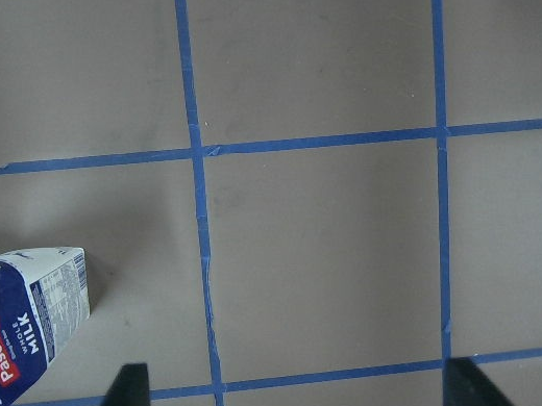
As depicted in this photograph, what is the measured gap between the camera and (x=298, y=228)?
473mm

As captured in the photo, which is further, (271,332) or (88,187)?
(271,332)

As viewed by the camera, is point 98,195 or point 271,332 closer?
point 98,195

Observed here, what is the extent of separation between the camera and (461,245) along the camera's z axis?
0.49 metres

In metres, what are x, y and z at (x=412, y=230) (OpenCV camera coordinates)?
(0.139, 0.027, 0.484)

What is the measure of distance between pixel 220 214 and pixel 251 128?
88mm

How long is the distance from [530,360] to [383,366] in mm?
157

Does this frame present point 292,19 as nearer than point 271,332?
Yes

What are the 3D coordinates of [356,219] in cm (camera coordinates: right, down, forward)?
(8.4, 1.6, 47.7)

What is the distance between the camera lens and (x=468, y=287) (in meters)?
0.50

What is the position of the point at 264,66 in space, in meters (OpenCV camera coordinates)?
(-0.006, -0.127, 0.448)

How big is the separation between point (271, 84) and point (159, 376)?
306 millimetres

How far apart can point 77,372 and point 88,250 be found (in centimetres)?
12.4

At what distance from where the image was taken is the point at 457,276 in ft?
1.62

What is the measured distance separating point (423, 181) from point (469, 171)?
0.05m

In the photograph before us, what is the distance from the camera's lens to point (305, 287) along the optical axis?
48.2 cm

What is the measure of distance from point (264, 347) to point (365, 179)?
0.639 feet

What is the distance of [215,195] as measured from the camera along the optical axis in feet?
1.51

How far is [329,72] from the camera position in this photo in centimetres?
45.4

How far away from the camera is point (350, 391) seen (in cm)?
50.3

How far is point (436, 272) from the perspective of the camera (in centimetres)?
49.2
